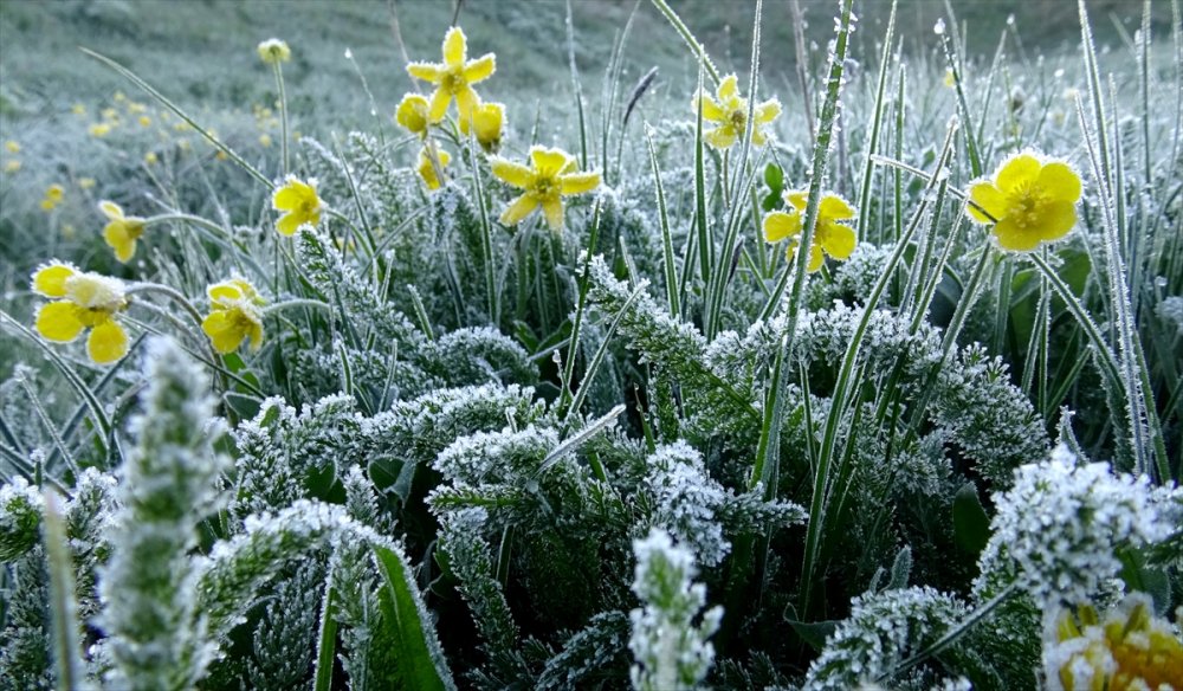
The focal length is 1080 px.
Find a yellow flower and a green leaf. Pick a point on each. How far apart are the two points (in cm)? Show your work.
Yellow flower: at (1027, 201), depth: about 22.4 cm
Green leaf: at (970, 521), depth: about 22.2 cm
Offset in the image plane: about 6.7 cm
Depth offset = 22.4 - 22.2 = 0.2 cm
Total distance = sqrt(offset in the image plane^2 + depth offset^2) = sqrt(6.7^2 + 0.2^2) = 6.7 cm
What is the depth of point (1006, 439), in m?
0.220
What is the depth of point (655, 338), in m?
0.223
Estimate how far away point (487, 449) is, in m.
0.203
